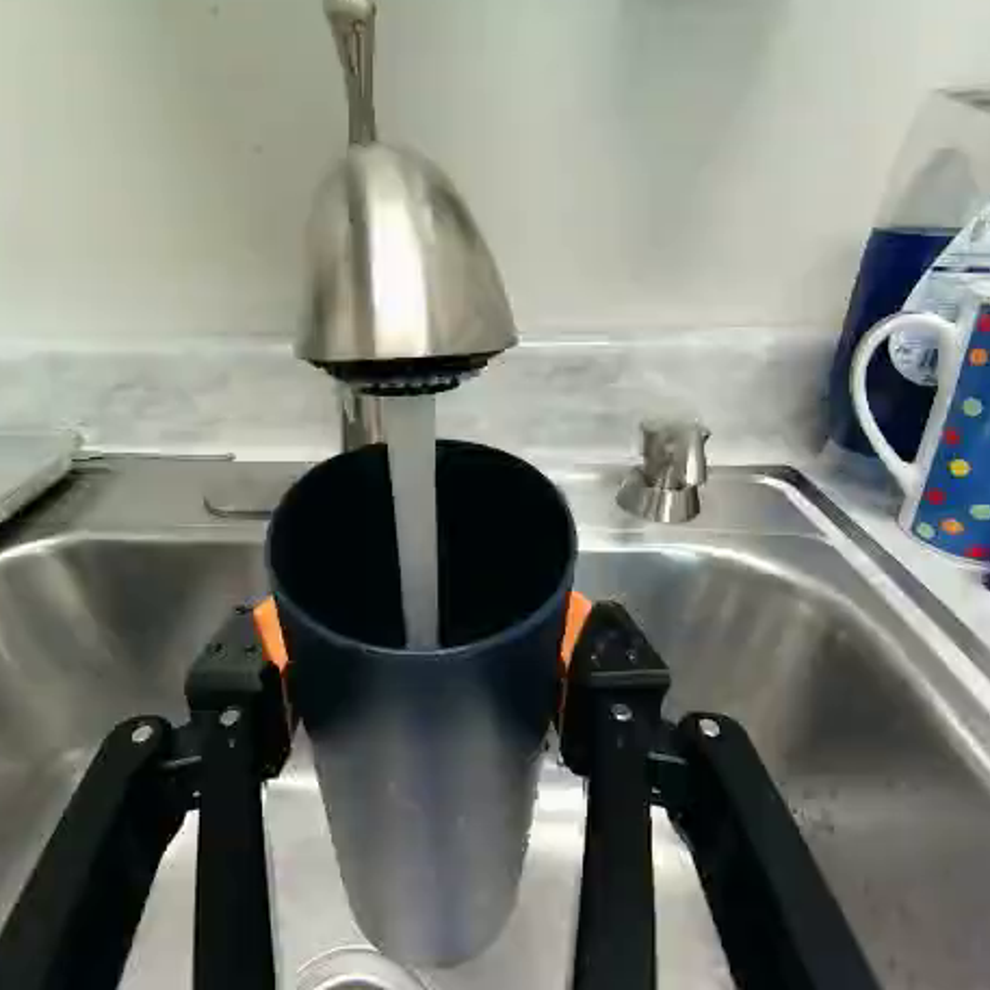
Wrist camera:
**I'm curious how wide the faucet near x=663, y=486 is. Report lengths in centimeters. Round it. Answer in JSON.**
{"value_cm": 4}

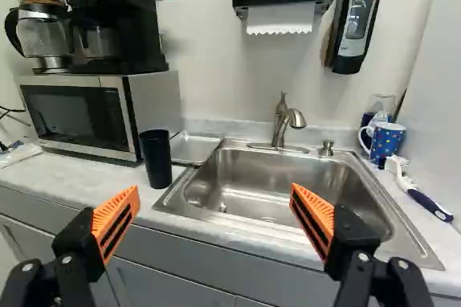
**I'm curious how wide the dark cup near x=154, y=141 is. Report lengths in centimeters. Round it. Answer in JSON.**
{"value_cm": 7}

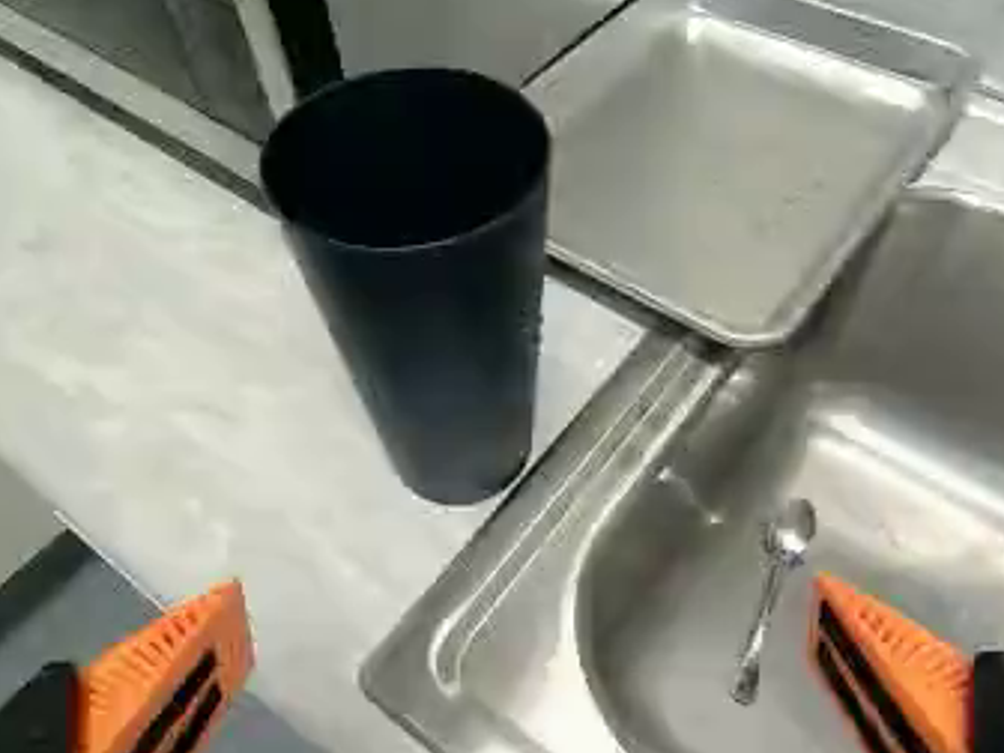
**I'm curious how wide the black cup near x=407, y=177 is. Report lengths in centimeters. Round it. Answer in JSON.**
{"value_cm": 7}

